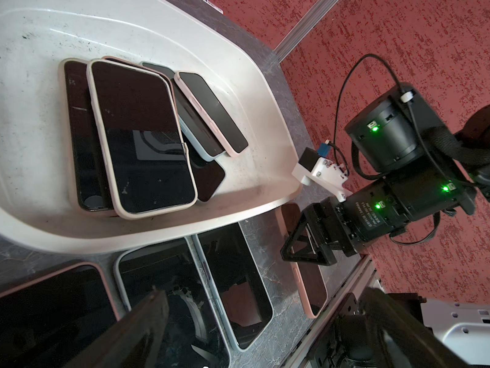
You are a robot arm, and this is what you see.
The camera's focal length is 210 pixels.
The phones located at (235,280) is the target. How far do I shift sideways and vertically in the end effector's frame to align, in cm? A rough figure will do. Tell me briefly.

You'd move 4 cm left and 14 cm down.

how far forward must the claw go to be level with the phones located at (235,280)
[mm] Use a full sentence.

In the pointing direction, the distance still to close between the jaws and the phones located at (235,280) is 122 mm.

